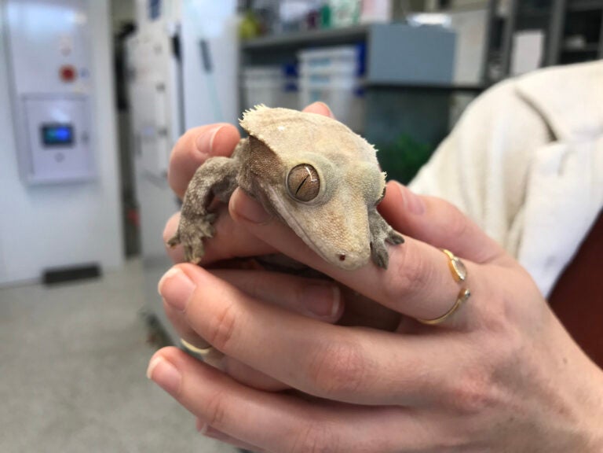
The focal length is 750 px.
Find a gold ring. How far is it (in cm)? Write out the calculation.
Position in the image: (462, 292)
Endpoints: (439, 323), (460, 259)
Size in pixels = sqrt((460 - 439)**2 + (323 - 259)**2) = 67 px
Real size ~ 1.8 cm
Distance = focal length * real size / size in pixels = 750 * 1.8 / 67 = 20.1 cm
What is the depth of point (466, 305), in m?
0.202
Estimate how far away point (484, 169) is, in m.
0.295
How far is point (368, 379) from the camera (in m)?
0.195
